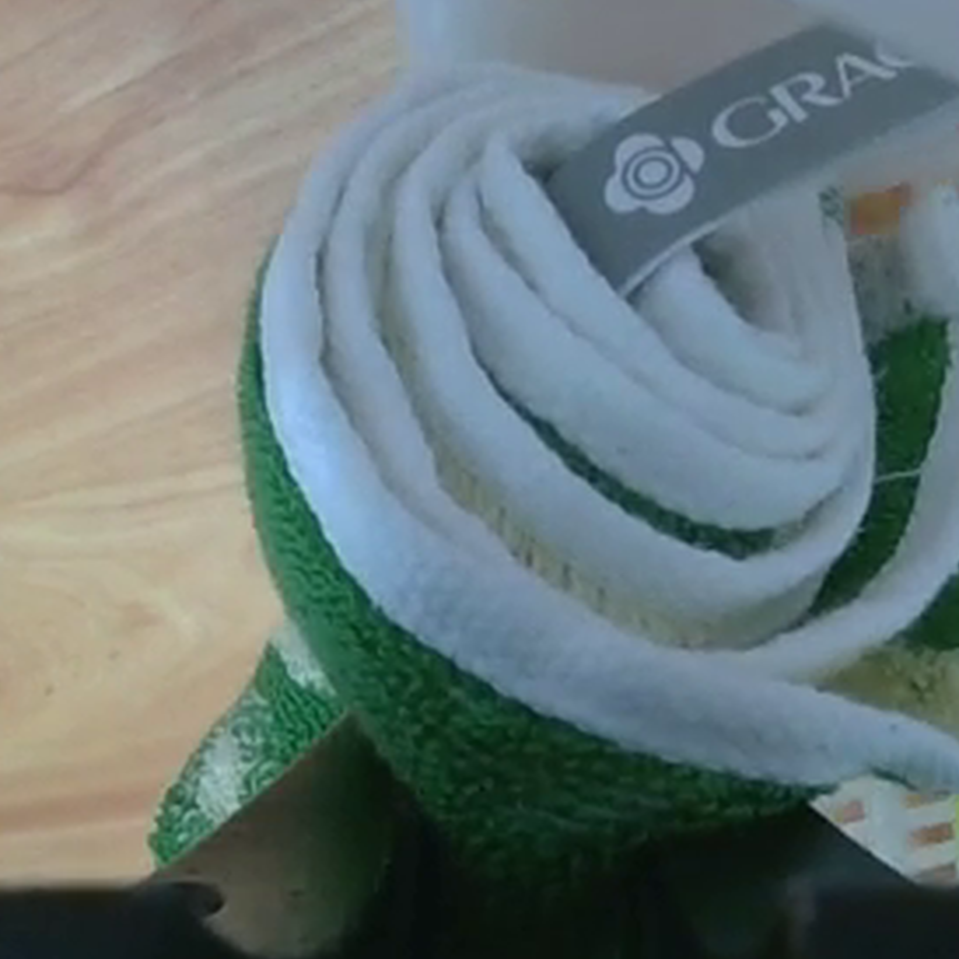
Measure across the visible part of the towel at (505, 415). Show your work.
Actual size ~ 5.5 cm
Endpoints: (344, 138), (741, 821)
Size in the image = sqrt((741 - 344)**2 + (821 - 138)**2) = 790 px
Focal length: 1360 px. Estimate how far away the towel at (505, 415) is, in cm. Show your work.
Distance = focal length * actual size / size in the image = 1360 * 5.5 / 790 = 9.5 cm
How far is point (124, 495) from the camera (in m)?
0.234
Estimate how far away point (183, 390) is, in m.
0.215
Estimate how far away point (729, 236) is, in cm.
10.1
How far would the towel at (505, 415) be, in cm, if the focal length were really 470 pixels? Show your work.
Distance = focal length * actual size / size in the image = 470 * 5.5 / 790 = 3.3 cm
